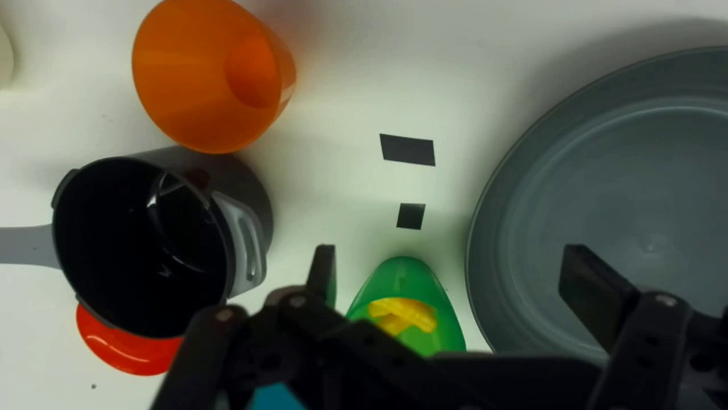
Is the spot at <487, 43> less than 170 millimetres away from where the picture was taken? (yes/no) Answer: No
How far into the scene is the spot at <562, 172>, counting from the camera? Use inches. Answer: 11.0 inches
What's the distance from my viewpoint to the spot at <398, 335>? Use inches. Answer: 11.5 inches
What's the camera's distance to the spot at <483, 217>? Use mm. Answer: 273 millimetres
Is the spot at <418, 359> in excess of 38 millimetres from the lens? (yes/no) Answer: Yes
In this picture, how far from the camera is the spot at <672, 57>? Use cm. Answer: 24.1 centimetres
